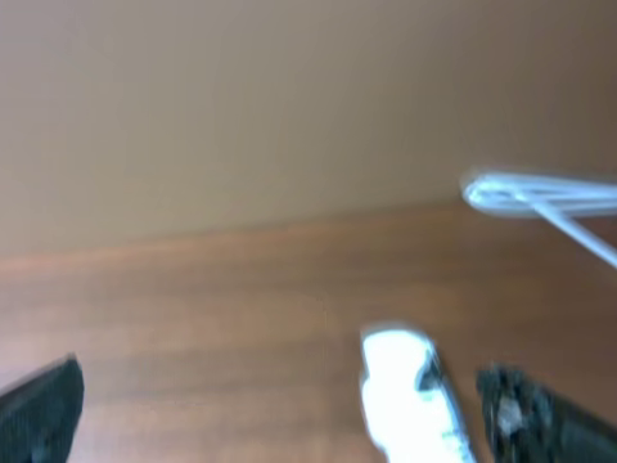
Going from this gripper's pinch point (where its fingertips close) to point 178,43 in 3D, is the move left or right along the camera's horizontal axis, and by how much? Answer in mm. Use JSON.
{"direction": "left", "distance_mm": 126}

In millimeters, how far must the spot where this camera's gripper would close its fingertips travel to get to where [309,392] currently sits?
330

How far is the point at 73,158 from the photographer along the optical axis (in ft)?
1.56

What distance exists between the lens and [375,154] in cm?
54.3

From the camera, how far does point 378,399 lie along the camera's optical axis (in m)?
0.35

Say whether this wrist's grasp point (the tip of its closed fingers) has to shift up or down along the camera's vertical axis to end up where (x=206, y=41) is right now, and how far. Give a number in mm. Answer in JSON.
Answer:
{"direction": "up", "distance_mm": 227}

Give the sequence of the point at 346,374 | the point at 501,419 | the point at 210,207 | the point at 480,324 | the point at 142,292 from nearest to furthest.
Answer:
the point at 501,419
the point at 346,374
the point at 480,324
the point at 142,292
the point at 210,207

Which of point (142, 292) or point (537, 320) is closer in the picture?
point (537, 320)

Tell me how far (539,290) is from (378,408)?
10.27 inches

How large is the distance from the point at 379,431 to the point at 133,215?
403mm

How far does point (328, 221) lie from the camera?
58.7cm

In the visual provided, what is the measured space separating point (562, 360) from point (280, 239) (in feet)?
1.12

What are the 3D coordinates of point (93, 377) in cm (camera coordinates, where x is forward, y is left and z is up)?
(42.3, 22.6, -15.3)

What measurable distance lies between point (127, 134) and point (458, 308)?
16.59 inches

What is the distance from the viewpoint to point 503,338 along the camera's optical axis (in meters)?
0.44

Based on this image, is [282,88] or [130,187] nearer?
[282,88]

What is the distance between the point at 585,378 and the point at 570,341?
0.132ft

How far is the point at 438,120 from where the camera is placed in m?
0.52

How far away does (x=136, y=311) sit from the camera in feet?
1.59

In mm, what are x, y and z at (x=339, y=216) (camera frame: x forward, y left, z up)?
(595, -43, 21)

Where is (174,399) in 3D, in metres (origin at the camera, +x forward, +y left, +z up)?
(0.403, 0.133, -0.166)

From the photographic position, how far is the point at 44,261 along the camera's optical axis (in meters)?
0.55

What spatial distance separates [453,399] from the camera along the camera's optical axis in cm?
39.2

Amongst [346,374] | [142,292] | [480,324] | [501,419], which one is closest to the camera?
[501,419]

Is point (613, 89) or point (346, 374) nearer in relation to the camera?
point (346, 374)

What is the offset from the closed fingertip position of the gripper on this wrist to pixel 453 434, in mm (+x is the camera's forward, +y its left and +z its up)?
(254, -124, -132)

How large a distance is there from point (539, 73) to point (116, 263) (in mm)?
578
